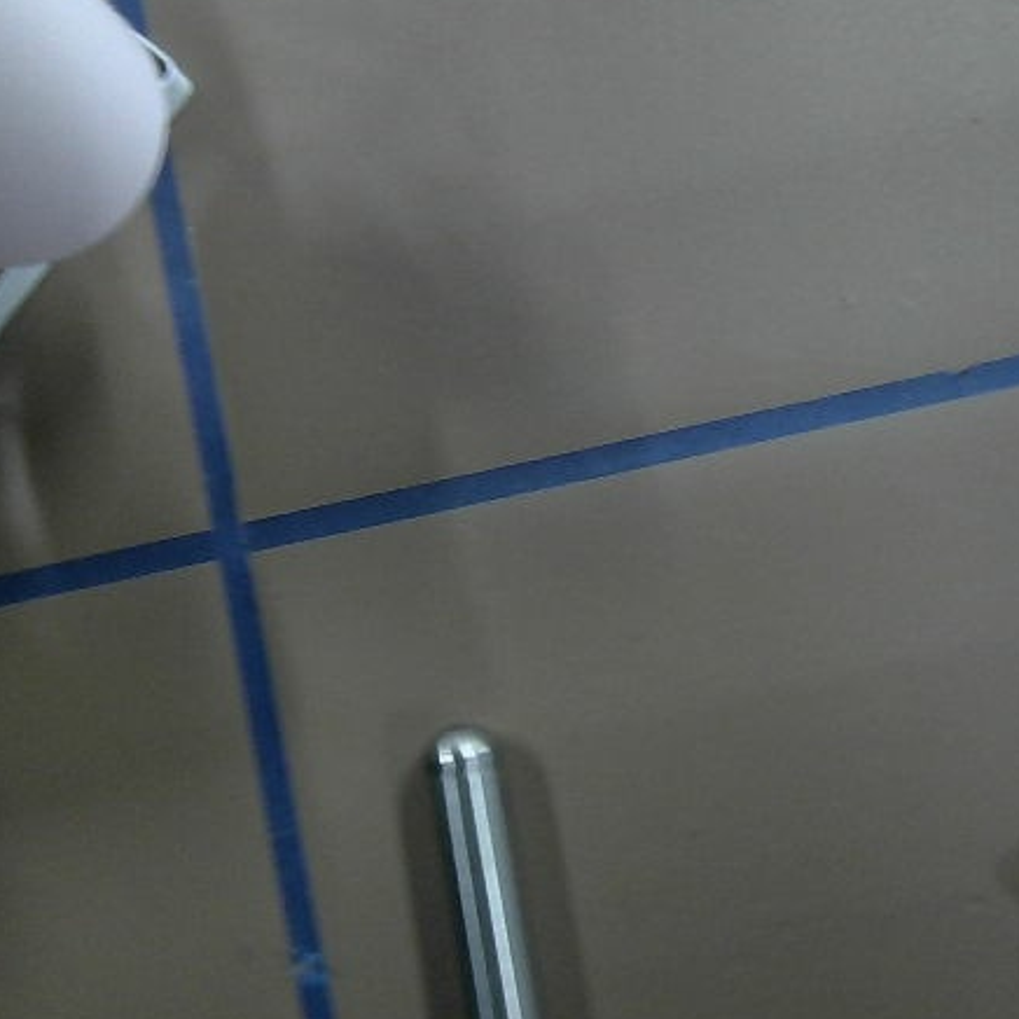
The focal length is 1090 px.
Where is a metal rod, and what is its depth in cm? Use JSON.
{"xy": [473, 809], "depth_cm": 32.2}
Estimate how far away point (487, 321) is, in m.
0.34
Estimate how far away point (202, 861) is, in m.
0.34
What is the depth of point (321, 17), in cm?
34.9
